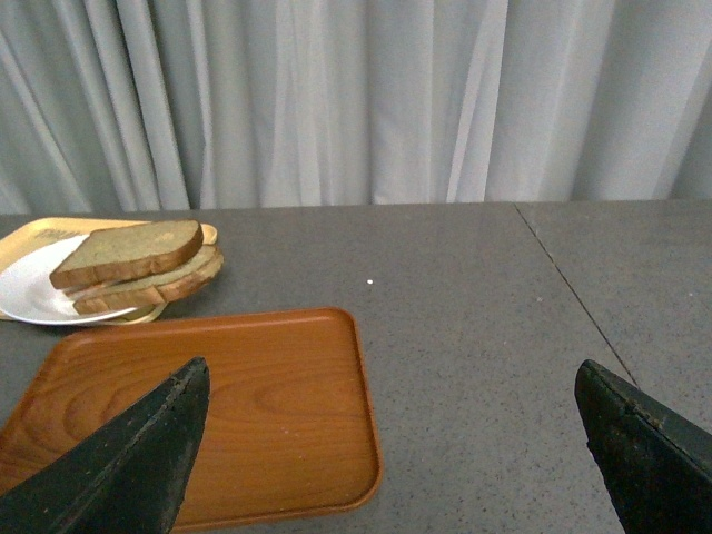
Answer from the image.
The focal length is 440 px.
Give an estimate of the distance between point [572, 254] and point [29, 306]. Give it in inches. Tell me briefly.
Straight-line distance, point [572, 254] to point [29, 306]: 26.1 inches.

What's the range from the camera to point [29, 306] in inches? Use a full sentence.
Seen from the camera, point [29, 306] lies at a depth of 19.3 inches.

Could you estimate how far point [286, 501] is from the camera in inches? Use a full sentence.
Seen from the camera, point [286, 501] lies at a depth of 12.3 inches.

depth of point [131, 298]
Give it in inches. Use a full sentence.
The estimated depth of point [131, 298] from the camera is 17.8 inches.

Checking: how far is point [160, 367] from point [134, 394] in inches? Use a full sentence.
Measured in 3D, the distance from point [160, 367] to point [134, 394] is 1.4 inches.

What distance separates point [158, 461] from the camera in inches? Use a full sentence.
The distance from the camera to point [158, 461] comes out to 3.1 inches.

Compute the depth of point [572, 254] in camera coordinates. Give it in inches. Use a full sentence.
The distance from the camera to point [572, 254] comes out to 23.2 inches.

